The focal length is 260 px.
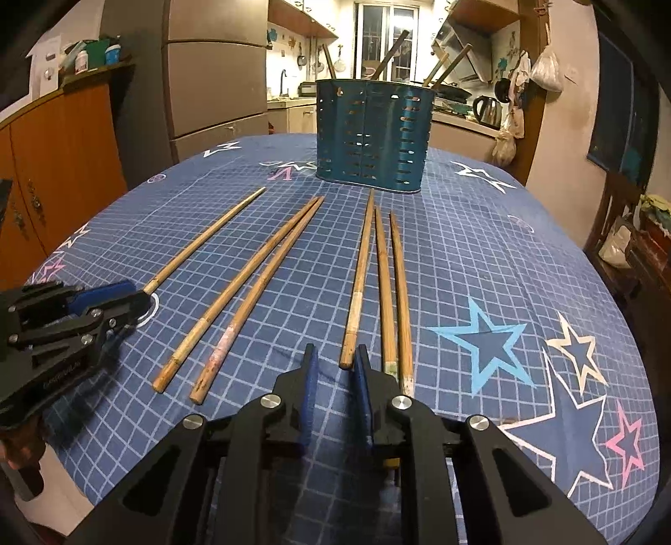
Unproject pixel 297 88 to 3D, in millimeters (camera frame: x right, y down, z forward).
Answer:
(-420, -2271, 2310)

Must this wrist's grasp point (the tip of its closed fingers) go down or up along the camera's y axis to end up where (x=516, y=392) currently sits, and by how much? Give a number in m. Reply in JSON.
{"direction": "down", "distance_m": 0.024}

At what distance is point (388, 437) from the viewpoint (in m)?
0.07

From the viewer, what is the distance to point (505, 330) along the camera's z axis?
0.14m

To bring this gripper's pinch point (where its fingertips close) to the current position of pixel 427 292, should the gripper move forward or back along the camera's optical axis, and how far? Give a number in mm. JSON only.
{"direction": "forward", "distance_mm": 42}

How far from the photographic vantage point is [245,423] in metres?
0.07

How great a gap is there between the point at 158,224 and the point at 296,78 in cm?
302.1

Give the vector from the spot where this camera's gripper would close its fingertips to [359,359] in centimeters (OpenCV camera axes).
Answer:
(1.0, -0.3, -1.4)

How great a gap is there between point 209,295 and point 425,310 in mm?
145

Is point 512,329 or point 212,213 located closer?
point 512,329

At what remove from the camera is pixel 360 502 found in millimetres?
77

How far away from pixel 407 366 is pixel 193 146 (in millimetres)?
907

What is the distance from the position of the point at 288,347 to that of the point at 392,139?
260 mm

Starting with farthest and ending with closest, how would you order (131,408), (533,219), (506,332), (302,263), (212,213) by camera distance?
1. (533,219)
2. (212,213)
3. (302,263)
4. (506,332)
5. (131,408)

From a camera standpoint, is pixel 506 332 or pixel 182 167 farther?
pixel 182 167

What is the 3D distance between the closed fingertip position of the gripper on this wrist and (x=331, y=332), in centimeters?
1.9

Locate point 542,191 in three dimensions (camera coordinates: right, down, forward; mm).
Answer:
(1083, -493, 952)

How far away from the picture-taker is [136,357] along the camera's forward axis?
0.399 feet

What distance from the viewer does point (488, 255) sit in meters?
0.21

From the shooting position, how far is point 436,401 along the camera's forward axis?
0.368 ft

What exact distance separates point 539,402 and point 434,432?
102 mm

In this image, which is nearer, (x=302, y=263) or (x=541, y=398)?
(x=541, y=398)

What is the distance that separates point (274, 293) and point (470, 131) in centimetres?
152.0

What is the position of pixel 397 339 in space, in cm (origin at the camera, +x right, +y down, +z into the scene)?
(3.5, 3.0, 14.1)

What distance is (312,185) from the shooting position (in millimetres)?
309

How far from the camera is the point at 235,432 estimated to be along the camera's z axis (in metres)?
0.06

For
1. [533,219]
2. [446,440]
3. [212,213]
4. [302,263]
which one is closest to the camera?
[446,440]
